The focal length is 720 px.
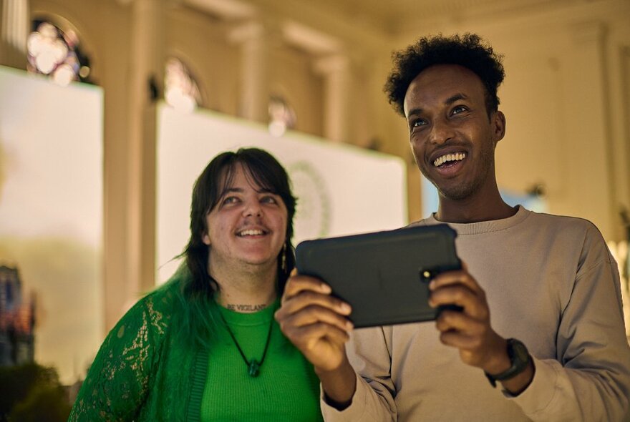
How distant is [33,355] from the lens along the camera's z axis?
4.02m

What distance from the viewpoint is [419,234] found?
1.25 meters

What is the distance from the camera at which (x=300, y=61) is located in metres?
9.76

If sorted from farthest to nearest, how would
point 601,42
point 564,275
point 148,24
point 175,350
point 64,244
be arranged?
point 601,42 → point 148,24 → point 64,244 → point 175,350 → point 564,275

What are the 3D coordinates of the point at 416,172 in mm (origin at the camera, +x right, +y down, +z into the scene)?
(1369, -518, 9680)

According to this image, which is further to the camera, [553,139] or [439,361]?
[553,139]

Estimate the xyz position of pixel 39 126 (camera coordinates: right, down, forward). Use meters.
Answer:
(-1.63, -0.50, 4.22)

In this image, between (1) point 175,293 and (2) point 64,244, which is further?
(2) point 64,244

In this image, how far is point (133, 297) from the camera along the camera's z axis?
667 centimetres

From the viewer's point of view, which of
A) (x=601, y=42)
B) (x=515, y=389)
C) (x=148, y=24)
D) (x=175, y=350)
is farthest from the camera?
(x=601, y=42)

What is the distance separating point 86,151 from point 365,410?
140 inches

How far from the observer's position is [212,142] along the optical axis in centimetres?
575

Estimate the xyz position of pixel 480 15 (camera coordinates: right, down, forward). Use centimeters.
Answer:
(213, -253, 926)

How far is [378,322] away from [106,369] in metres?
1.02

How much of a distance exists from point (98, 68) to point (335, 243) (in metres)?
6.75

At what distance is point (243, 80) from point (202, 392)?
6711 millimetres

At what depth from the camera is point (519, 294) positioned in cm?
157

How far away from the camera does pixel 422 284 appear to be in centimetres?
128

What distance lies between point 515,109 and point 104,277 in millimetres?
5147

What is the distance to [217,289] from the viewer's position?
2.26 metres

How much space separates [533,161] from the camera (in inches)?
353

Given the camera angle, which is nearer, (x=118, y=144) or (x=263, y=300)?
(x=263, y=300)

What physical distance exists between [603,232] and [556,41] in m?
2.44
